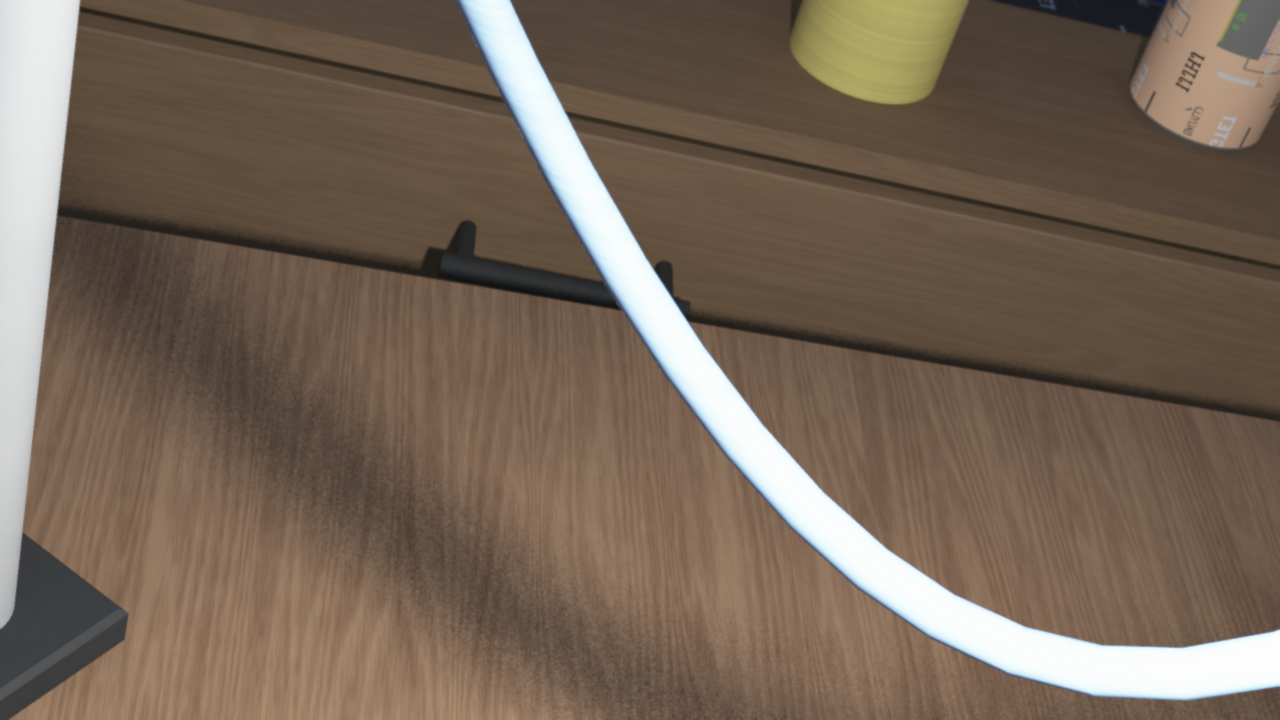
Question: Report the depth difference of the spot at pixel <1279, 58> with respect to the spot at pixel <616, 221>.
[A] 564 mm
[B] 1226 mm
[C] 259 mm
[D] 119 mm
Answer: [A]

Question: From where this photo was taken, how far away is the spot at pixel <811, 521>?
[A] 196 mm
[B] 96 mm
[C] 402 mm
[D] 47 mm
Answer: [C]

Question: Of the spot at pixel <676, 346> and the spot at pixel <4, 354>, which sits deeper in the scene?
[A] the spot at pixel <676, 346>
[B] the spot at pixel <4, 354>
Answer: [B]

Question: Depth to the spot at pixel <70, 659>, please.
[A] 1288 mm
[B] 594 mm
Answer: [B]

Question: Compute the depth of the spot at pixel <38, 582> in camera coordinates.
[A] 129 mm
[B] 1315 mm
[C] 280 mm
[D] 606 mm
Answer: [D]

